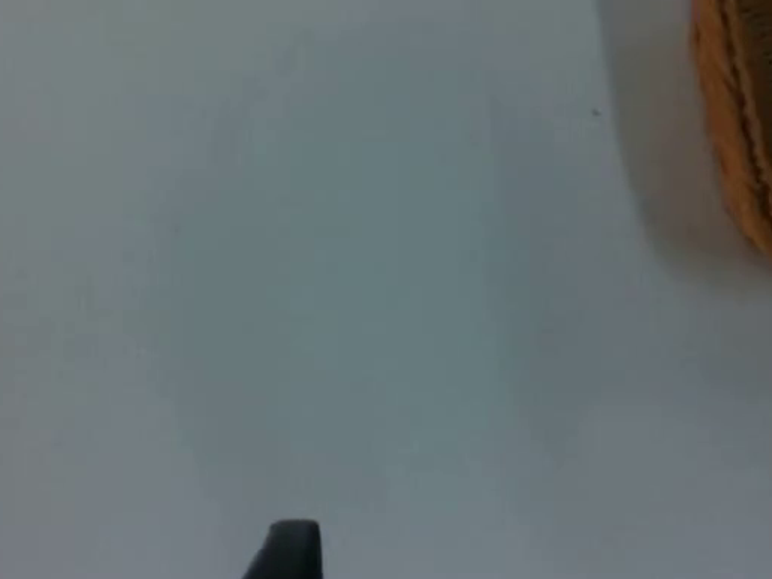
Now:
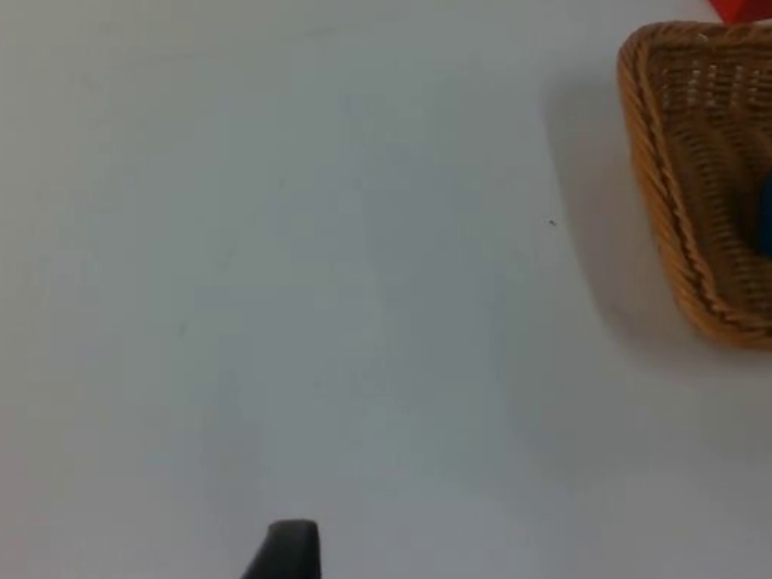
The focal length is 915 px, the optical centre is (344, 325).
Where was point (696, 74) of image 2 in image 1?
out of view
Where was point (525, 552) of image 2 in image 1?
[545, 485]
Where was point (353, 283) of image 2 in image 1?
[368, 176]
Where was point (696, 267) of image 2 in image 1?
[763, 177]
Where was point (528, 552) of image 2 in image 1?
[548, 485]
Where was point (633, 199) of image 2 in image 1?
[688, 88]
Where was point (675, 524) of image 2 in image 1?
[708, 458]
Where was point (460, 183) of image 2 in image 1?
[493, 61]
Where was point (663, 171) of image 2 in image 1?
[734, 59]
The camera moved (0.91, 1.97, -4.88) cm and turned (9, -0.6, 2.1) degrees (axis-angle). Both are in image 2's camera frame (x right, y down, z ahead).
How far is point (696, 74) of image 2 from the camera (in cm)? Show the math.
Match in image 1: out of view, so can't triangulate
Estimated depth ≈ 50.8 cm
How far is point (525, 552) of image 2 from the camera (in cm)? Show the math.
Match in image 1: (545, 485)
Lens distortion: small
With the camera's turn undone = (545, 485) rotated by (-9, 0.6, -2.1) degrees = (572, 631)
Disparity in y = 631 - 552 = 79 px
Pixels from centre = 631 - 325 = 306 px
Depth = (focal length * move down - pixels from centre * move ahead) / disparity = (915 * 1.97 - 306 * (-4.88)) / 79 = (1802.55 - (-1493.28)) / 79 = 3295.83 / 79 = 41.7 cm
